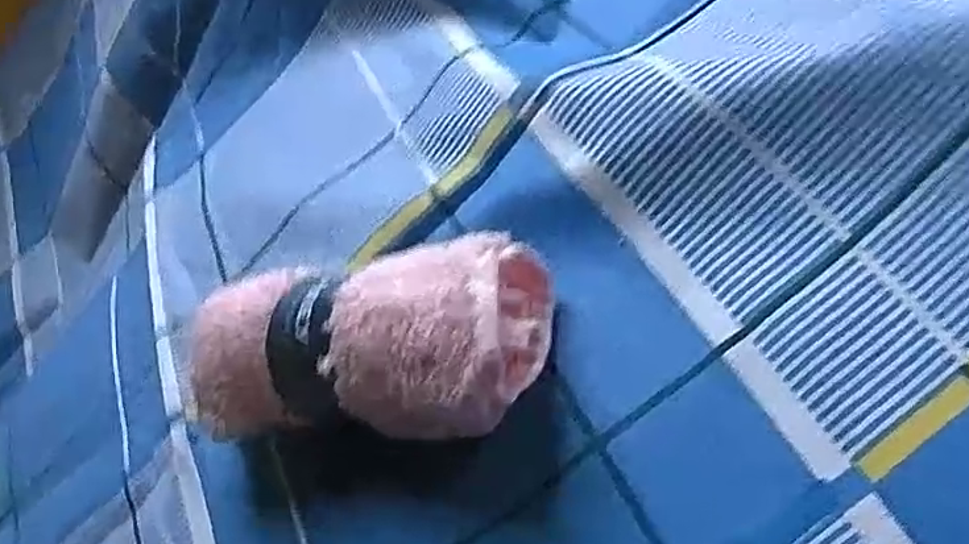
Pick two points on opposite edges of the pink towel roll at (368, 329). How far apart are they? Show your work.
Actual size ~ 4.7 cm
Endpoints: (358, 269), (389, 440)
Size in the image = sqrt((389 - 358)**2 + (440 - 269)**2) = 174 px
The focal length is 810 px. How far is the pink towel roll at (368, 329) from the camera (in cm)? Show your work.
Distance from the camera = focal length * actual size / size in the image = 810 * 4.7 / 174 = 21.9 cm
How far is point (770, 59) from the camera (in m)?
0.211
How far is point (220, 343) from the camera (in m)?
0.241
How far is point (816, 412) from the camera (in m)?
0.173
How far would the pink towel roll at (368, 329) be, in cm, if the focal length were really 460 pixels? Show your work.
Distance from the camera = focal length * actual size / size in the image = 460 * 4.7 / 174 = 12.4 cm
